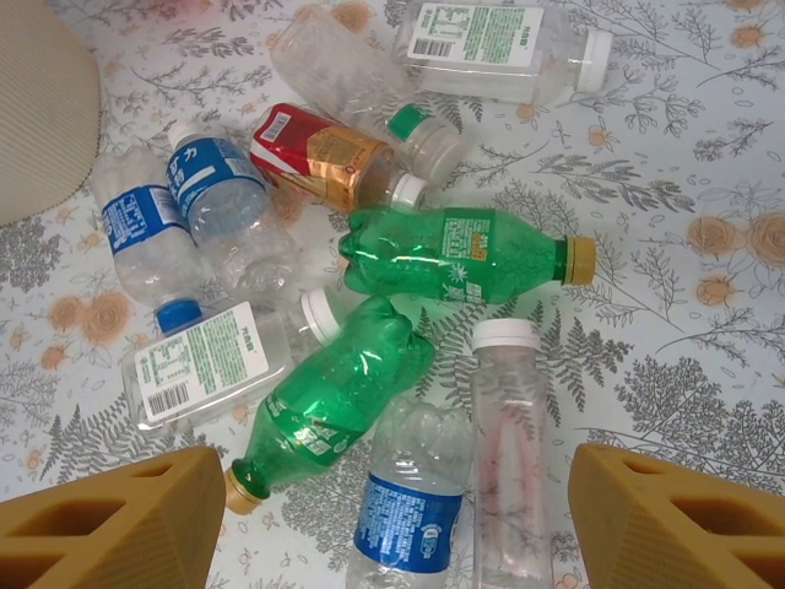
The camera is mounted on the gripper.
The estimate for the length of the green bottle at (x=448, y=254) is 6.3 inches.
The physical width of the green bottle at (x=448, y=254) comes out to 2.3 inches.
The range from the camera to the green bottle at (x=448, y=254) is 11.5 inches.
